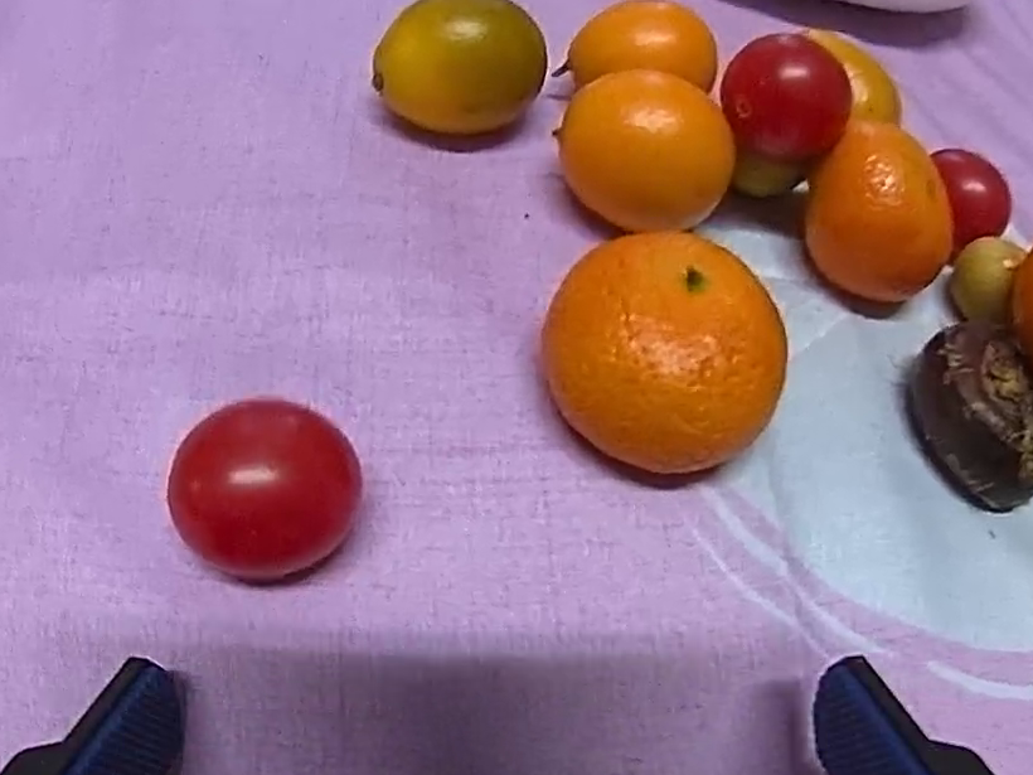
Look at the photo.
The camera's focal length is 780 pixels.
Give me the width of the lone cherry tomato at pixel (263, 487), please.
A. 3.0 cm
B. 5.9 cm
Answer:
A.
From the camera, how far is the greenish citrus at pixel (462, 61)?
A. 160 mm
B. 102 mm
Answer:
A.
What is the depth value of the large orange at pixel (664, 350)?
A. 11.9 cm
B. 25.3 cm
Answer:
A.
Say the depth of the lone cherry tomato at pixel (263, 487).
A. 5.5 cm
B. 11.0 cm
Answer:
B.
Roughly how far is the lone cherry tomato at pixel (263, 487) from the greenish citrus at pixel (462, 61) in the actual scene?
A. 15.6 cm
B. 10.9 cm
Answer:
B.
